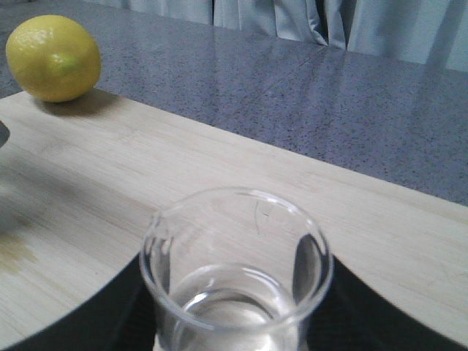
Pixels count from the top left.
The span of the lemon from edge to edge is 6.4cm.
